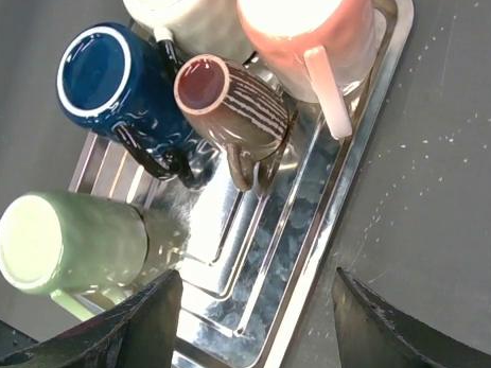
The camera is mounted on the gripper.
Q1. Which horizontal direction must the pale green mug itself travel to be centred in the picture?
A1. right

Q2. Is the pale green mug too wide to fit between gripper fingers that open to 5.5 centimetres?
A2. yes

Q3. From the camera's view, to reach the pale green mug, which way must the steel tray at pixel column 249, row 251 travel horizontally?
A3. left

